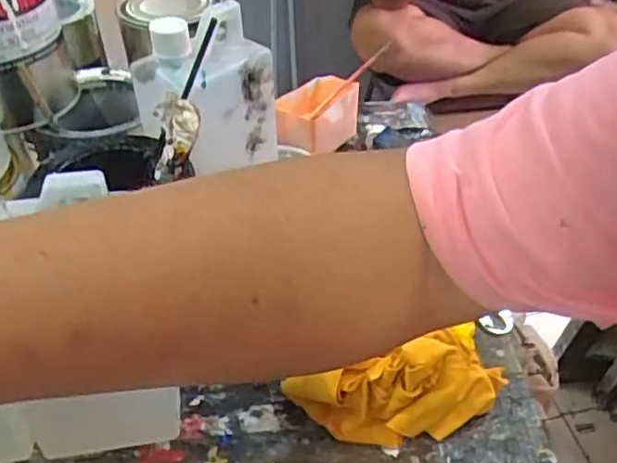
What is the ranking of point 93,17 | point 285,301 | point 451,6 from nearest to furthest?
point 285,301
point 93,17
point 451,6

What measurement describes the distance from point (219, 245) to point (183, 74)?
0.282 meters

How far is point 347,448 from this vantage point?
0.478m

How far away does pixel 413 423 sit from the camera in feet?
1.540

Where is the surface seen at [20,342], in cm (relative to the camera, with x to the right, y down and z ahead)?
(-7.2, 2.8, 17.0)

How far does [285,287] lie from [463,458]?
1.017 feet

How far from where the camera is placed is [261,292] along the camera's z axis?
221 millimetres

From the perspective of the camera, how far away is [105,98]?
599 millimetres

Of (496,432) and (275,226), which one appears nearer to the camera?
(275,226)

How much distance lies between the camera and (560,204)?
24.3 centimetres

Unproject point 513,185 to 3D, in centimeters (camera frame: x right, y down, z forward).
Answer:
(8.2, -1.9, 25.2)

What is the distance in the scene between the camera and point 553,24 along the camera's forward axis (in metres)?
1.582

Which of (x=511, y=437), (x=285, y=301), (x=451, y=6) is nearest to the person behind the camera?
(x=285, y=301)

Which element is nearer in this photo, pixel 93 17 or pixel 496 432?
pixel 496 432

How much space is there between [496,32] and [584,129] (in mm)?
1564

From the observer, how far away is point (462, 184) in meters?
0.264

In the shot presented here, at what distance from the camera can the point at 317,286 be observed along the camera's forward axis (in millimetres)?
235

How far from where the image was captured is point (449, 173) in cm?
26.9

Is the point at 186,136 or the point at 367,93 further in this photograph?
the point at 367,93

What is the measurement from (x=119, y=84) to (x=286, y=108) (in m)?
0.192

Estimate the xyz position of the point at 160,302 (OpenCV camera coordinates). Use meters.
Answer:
(-0.044, 0.021, 0.198)

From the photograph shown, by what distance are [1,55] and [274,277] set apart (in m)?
0.342

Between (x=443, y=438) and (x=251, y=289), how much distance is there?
31.8cm
